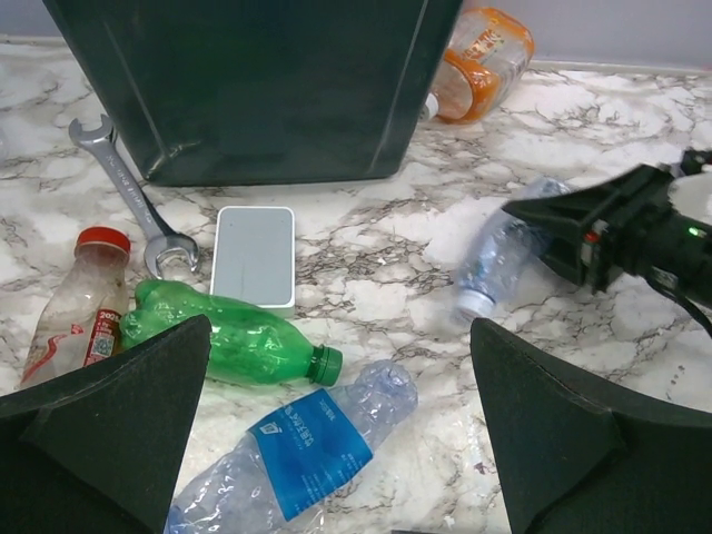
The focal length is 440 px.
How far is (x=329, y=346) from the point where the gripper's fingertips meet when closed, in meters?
0.227

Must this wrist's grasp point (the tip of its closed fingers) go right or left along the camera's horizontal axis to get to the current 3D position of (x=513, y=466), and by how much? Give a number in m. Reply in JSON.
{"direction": "right", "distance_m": 0.045}

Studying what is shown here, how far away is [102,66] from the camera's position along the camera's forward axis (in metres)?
0.295

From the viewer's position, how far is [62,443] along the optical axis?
7.5cm

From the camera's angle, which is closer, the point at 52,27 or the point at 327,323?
the point at 327,323

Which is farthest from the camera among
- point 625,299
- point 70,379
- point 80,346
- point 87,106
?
point 87,106

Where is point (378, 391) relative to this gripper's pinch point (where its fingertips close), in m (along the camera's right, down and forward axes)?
(0.020, 0.061, 0.145)

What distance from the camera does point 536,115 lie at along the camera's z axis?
55.5 cm

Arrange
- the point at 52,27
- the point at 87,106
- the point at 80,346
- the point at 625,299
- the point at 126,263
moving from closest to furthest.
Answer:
the point at 80,346 → the point at 126,263 → the point at 625,299 → the point at 87,106 → the point at 52,27

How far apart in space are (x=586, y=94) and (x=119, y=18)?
56.9 centimetres

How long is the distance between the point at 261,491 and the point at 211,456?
0.239ft

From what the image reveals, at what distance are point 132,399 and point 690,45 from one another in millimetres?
837

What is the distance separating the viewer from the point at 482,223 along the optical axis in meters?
0.457

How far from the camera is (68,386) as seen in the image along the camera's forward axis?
87 mm

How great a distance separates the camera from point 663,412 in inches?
2.79

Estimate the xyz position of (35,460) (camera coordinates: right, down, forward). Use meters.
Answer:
(-0.052, 0.030, 0.069)

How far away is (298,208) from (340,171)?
56 millimetres

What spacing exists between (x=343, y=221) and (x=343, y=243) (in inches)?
0.98

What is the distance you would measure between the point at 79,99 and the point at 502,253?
0.473m

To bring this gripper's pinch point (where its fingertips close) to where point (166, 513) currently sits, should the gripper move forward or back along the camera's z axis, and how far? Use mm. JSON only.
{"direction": "back", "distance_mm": 33}

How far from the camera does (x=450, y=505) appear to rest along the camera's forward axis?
32.3 centimetres

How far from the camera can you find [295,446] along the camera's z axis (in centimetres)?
28.5

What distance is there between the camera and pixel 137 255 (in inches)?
15.27

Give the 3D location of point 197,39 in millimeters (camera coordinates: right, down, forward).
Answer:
(-107, -154, 285)

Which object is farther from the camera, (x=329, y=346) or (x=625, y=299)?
(x=625, y=299)

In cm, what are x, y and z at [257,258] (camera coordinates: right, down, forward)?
(-8.9, -1.2, 37.8)

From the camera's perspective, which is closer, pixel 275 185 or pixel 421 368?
pixel 421 368
